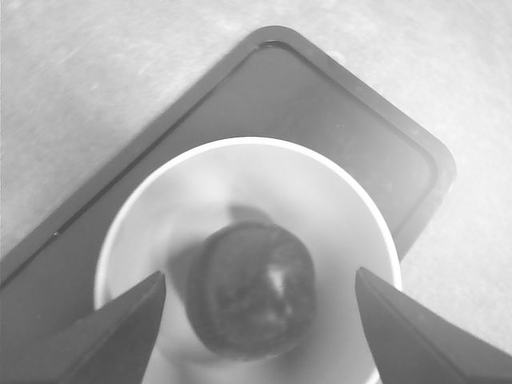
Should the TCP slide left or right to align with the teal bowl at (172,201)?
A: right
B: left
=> B
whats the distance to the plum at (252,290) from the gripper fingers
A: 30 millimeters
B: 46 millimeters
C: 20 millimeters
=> A
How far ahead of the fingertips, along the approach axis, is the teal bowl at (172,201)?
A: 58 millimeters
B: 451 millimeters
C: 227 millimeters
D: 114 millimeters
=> A
